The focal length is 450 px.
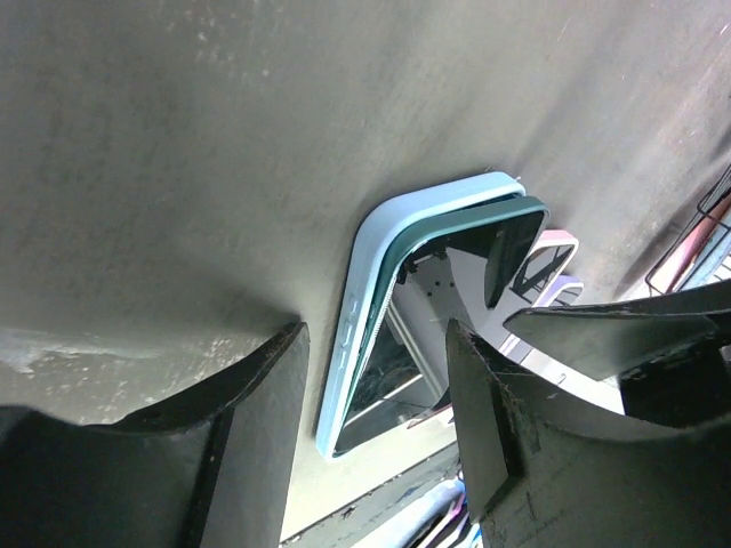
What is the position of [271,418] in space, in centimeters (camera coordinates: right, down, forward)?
(-2.2, 3.2, 10.0)

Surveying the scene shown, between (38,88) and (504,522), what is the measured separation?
103 mm

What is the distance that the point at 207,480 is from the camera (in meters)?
0.064

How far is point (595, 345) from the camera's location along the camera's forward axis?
201mm

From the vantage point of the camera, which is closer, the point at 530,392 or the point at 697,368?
the point at 530,392

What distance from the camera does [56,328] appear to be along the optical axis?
3.54 inches

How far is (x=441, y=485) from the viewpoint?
65.2 cm

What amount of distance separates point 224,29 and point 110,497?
7.1 centimetres

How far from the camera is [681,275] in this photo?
517mm

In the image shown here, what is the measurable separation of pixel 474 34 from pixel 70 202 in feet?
0.330

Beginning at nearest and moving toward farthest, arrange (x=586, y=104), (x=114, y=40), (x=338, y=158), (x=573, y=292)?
(x=114, y=40) → (x=338, y=158) → (x=586, y=104) → (x=573, y=292)

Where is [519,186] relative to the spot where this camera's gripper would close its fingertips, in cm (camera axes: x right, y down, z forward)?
(5.2, -5.1, 1.0)

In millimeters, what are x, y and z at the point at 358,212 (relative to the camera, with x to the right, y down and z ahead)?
(-4, -18, 130)

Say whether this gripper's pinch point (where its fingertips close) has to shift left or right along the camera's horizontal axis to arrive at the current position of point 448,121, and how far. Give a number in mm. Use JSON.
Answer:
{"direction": "right", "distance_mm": 22}

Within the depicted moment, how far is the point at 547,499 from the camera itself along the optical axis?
6.2 centimetres

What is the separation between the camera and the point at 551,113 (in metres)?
0.168

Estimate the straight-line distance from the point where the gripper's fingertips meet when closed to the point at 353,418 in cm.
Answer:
6.9

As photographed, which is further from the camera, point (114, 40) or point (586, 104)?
point (586, 104)

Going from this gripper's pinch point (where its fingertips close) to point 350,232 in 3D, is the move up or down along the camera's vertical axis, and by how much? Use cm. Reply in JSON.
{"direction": "up", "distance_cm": 3.2}

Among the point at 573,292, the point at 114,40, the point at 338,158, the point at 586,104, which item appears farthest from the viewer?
the point at 573,292

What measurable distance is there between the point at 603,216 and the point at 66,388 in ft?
1.057

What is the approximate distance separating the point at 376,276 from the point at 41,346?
0.084 metres

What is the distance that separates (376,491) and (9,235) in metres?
0.389

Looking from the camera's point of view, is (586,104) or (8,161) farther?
(586,104)

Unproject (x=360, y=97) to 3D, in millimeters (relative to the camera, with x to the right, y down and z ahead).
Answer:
(-3, -41, 103)

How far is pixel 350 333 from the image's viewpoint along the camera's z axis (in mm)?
155

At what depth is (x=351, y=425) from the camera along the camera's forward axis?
0.204 meters
